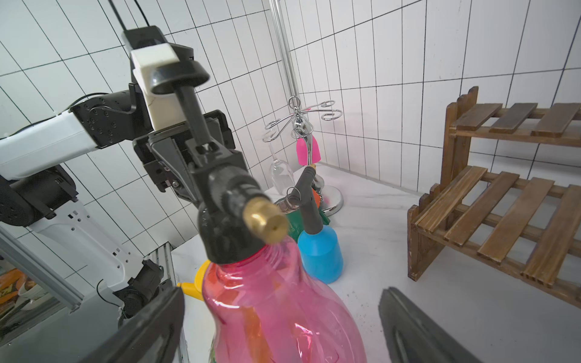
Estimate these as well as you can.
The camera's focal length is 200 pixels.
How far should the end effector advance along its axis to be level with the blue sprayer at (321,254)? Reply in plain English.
Depth-wise, along the approach, the blue sprayer at (321,254) lies in front of the fingers by 25.9 cm.
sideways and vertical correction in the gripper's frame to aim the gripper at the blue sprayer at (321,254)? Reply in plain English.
The sideways and vertical offset from the gripper's axis to the blue sprayer at (321,254) is 8.1 cm right and 23.3 cm down.
